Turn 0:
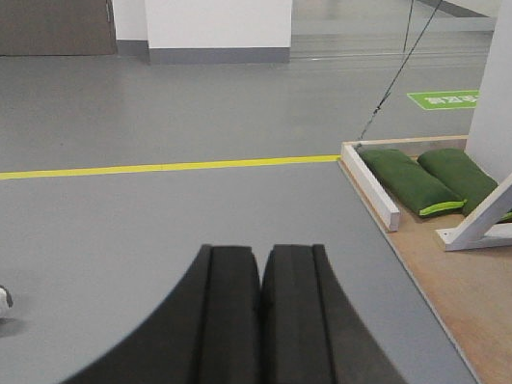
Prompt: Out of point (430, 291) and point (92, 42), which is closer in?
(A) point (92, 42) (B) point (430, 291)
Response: B

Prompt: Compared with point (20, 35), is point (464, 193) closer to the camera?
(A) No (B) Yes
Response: B

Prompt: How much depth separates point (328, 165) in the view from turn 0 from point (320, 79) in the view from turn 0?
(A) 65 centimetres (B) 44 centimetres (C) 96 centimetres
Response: C

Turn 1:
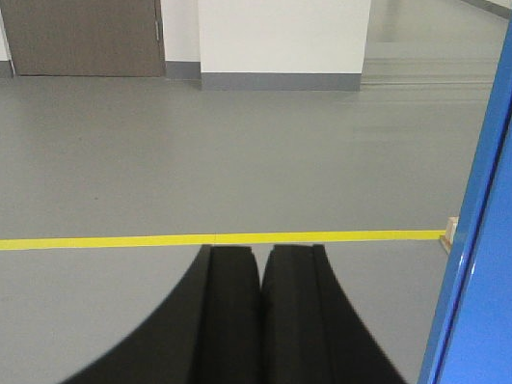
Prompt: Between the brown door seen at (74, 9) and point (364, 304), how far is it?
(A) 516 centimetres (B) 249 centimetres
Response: B

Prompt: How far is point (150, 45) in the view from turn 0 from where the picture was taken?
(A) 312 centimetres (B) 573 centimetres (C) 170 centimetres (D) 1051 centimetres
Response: A

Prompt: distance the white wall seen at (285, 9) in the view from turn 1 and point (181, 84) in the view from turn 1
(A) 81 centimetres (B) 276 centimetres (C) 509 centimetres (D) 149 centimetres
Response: A

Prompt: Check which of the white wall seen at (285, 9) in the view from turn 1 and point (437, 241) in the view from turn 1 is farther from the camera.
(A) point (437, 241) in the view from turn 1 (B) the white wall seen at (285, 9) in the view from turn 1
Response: B

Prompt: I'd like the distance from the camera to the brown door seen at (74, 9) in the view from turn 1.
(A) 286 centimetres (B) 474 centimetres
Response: A

